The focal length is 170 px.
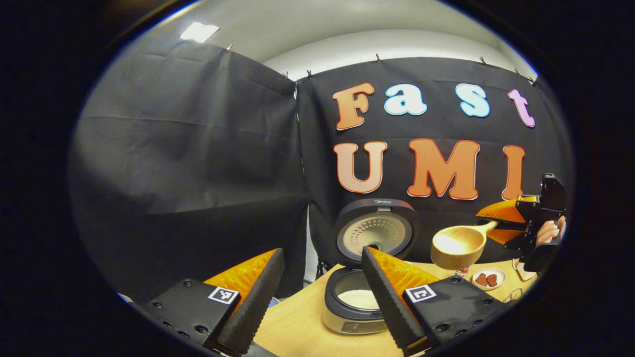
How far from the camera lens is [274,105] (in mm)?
1003

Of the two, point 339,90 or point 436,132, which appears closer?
point 436,132

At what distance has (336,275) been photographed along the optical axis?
423 mm

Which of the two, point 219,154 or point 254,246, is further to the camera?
point 254,246

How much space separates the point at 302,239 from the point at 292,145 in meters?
0.765

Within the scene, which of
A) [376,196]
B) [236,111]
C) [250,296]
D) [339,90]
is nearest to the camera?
[250,296]

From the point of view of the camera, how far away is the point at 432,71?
0.613 m

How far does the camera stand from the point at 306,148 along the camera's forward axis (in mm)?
1182

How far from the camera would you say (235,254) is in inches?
26.09

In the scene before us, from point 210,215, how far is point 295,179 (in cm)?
62.2

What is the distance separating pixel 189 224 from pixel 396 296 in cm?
69.3

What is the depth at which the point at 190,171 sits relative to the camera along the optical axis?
519 mm

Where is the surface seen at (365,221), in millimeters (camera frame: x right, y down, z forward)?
(123, 126, 411)

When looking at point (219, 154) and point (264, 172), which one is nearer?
point (219, 154)

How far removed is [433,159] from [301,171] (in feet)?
2.737

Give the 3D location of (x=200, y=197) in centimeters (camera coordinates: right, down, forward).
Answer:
(-46.2, 8.7, 54.7)

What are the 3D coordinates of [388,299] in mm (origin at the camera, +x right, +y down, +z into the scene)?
(42, 81, 68)

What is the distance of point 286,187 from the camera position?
1.019 meters

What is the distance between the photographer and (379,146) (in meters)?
0.859

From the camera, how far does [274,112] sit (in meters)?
1.004

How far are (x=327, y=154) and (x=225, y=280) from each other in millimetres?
1097

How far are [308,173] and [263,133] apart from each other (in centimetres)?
44.8

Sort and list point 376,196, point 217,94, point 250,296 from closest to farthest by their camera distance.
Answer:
point 250,296, point 217,94, point 376,196
